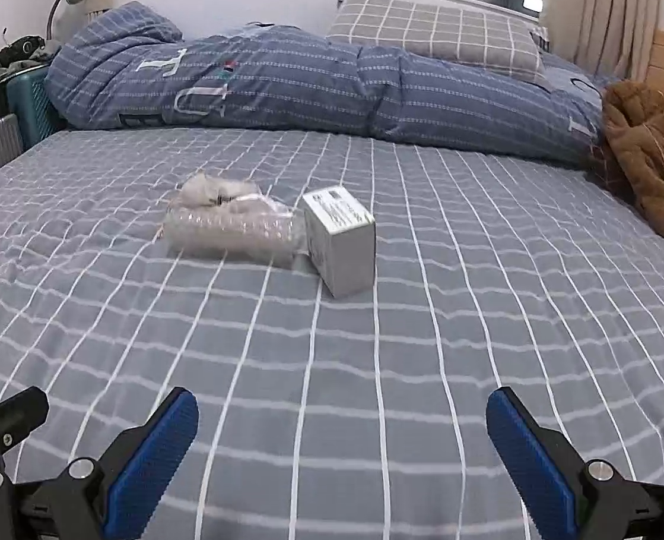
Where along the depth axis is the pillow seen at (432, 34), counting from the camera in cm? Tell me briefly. About 83.6cm from the camera.
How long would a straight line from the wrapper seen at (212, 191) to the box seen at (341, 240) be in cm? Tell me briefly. I'd say 15.7cm.
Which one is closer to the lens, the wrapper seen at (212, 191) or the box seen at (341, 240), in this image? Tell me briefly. The box, I think.
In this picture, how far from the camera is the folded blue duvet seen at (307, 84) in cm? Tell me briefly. 74.2cm.
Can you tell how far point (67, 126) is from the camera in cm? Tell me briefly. Roughly 91.8cm.
